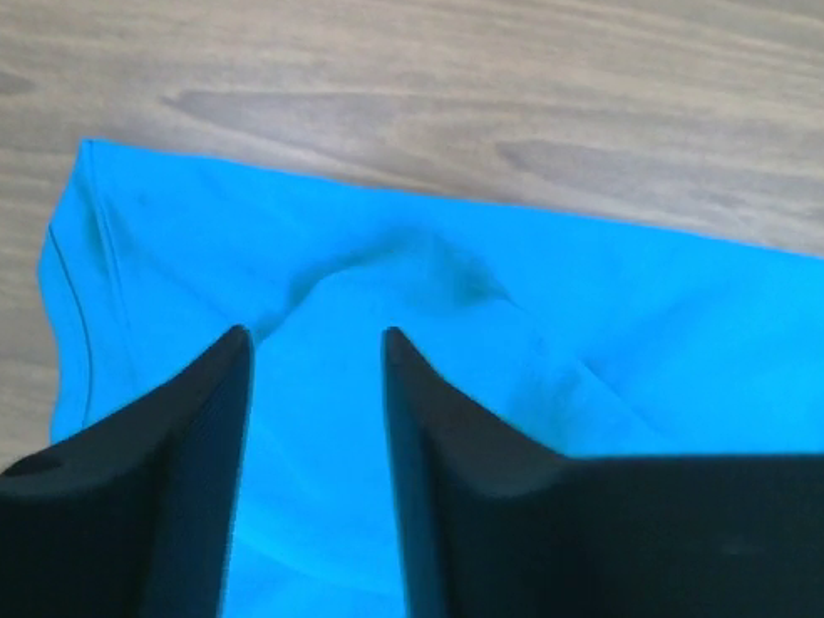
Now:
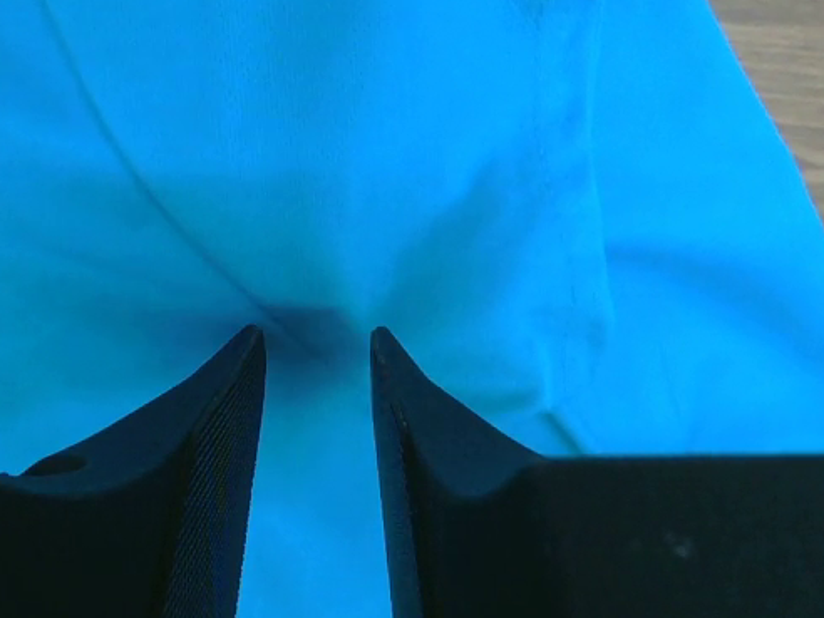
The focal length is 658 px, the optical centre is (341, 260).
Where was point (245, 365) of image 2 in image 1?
on the gripper
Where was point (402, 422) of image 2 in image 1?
on the gripper
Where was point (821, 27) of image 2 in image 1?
out of view
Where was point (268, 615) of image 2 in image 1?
out of view
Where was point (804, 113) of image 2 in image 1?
out of view
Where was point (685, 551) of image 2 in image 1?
on the gripper
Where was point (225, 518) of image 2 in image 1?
on the gripper
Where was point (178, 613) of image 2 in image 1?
on the gripper
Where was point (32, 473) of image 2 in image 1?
on the gripper
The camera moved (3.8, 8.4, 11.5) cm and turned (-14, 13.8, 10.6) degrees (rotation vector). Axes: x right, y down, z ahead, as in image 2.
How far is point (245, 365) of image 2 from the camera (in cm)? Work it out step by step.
Same point in image 1: it moves with the camera, so can't triangulate
Estimated depth ~ 12.1 cm
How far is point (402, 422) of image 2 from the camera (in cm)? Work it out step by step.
Same point in image 1: it moves with the camera, so can't triangulate
Estimated depth ~ 9.0 cm
